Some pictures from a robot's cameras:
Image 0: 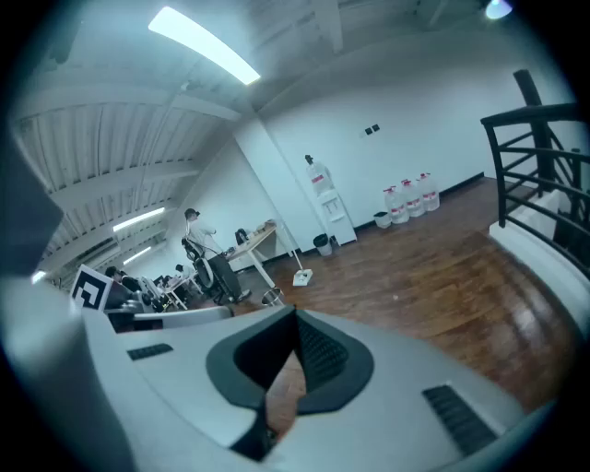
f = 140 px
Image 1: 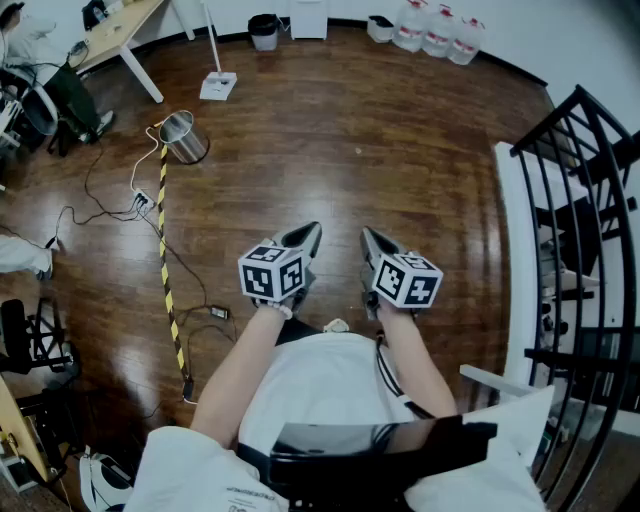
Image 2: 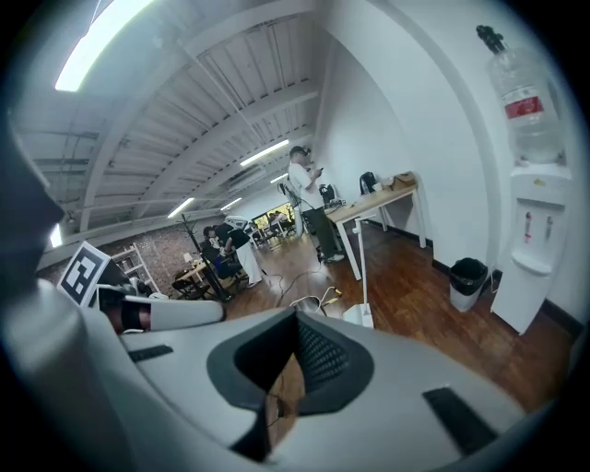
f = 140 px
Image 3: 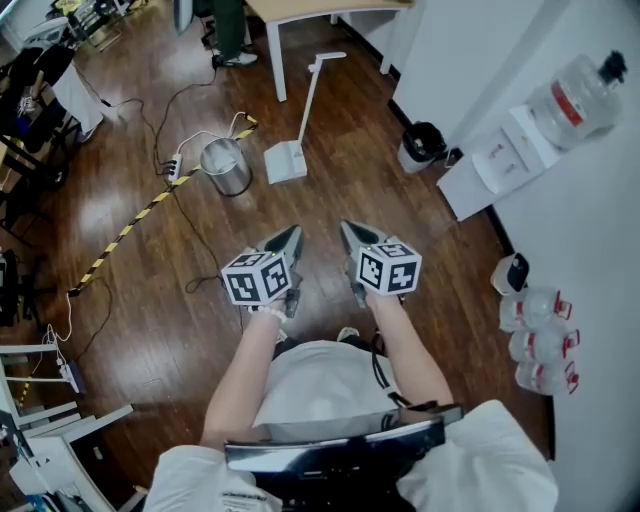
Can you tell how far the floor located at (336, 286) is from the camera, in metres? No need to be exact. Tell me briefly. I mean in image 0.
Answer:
Depth: 1.4 m.
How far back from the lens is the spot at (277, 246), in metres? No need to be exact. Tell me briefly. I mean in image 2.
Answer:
It's 4.6 m away.
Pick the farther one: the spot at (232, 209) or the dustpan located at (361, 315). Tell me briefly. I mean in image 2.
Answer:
The spot at (232, 209) is the farther one.
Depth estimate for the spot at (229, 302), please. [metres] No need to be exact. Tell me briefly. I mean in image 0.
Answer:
The spot at (229, 302) sits about 2.3 m away.
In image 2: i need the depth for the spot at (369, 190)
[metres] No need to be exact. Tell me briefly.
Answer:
Roughly 1.8 m.
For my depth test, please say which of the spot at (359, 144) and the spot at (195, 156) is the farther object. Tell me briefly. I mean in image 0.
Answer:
My answer is the spot at (195, 156).
